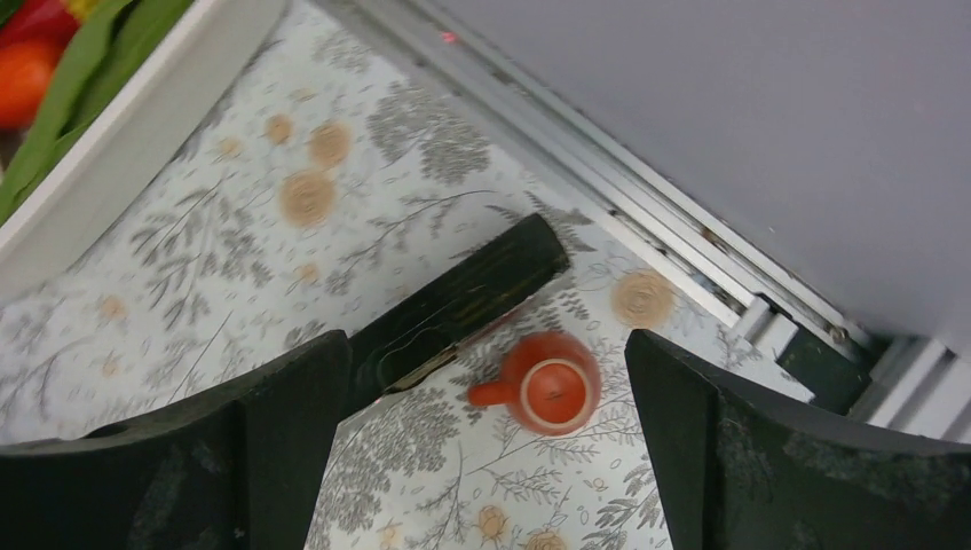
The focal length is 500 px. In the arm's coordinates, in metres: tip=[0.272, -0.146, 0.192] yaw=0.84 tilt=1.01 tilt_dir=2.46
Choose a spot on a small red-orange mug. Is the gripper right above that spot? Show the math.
Small red-orange mug: pixel (547, 384)
Where the gripper would land: (509, 345)
Error right in the picture ≈ 0.023 m
Error up in the picture ≈ -0.021 m
Picture right, in the arm's axes = (cos(yaw), sin(yaw)) = (cos(0.84), sin(0.84)) = (0.667, 0.745)
Picture up, in the arm's axes = (-sin(yaw), cos(yaw)) = (-0.745, 0.667)
Move = error right × picture right + error up × picture up = 0.023 × (0.667, 0.745) + (-0.021) × (-0.745, 0.667) = (0.031, 0.003) m
Target = tip + move = (0.272, -0.146) + (0.031, 0.003) = (0.303, -0.143) m
Length of the move = √(0.031² + 0.003²) = 0.031 m
Lined up (within 0.02 m)? 0.031 ≥ 0.02, so no
